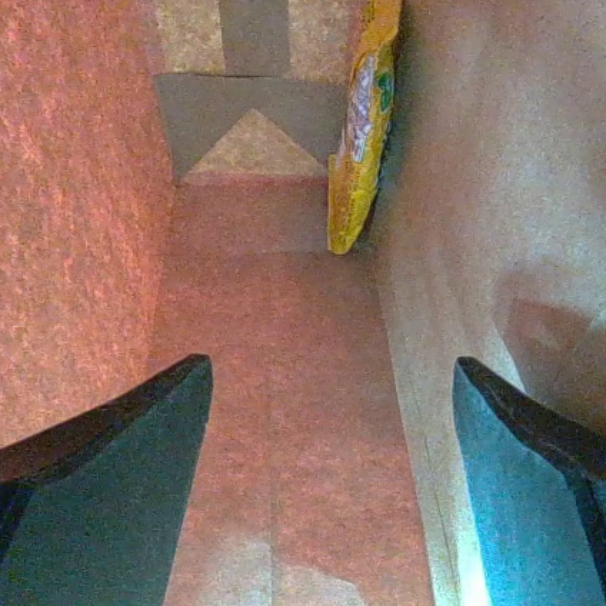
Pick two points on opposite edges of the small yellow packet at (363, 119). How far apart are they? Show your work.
Physical size ≈ 1.9 cm
Endpoints: (347, 116), (389, 125)
Size in pixels = √((389 - 347)² + (125 - 116)²) = 43 px
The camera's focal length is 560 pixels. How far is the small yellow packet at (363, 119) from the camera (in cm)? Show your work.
Depth = focal length × physical size / size in pixels = 560 × 1.9 / 43 = 24.7 cm
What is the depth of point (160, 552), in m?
0.112
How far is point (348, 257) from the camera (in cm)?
31.7
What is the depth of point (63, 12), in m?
0.193
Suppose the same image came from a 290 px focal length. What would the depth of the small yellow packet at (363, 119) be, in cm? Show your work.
Depth = focal length × physical size / size in pixels = 290 × 1.9 / 43 = 12.8 cm
